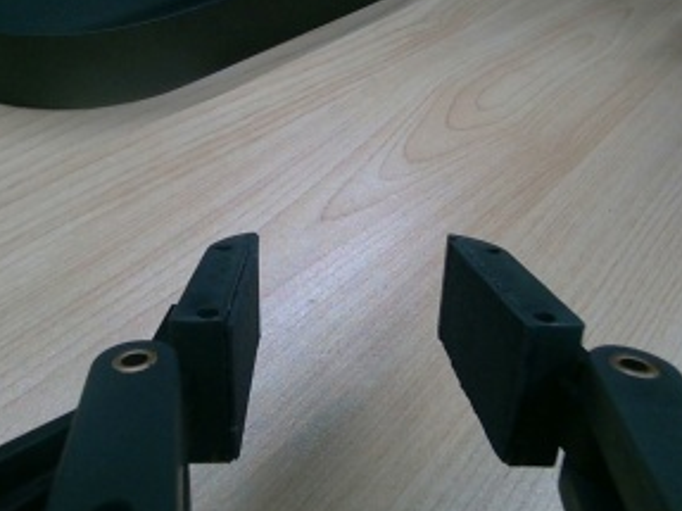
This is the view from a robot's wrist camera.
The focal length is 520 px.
Query: Calculate the distance from pixel x=143, y=507 to pixel x=51, y=274. Measure in cm.
Result: 12.5
Query: Distance of pixel x=497, y=265 from the lens in cm?
Result: 8.9
Query: Give me the depth of pixel x=395, y=32. Measure in cm.
Result: 26.0
Query: Quick one: how much further out is pixel x=120, y=262 than pixel x=364, y=426 in cm?
Result: 2.2
Query: How much farther from the viewer is pixel x=124, y=326 than pixel x=143, y=507 in cm?
Result: 9.5
Query: Give me the depth of pixel x=51, y=274. Measure in cm.
Result: 14.8
